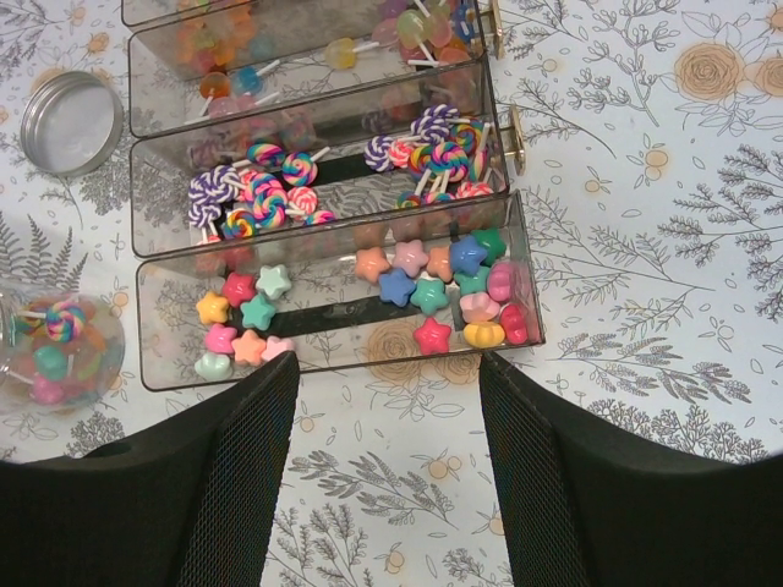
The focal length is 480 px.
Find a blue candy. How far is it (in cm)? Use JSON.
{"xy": [398, 286], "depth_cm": 30.2}
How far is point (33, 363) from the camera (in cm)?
29.3
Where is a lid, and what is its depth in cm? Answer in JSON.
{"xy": [71, 121], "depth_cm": 39.0}
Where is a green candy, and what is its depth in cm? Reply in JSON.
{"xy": [487, 237], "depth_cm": 29.5}
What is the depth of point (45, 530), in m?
0.05
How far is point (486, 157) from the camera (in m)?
0.29
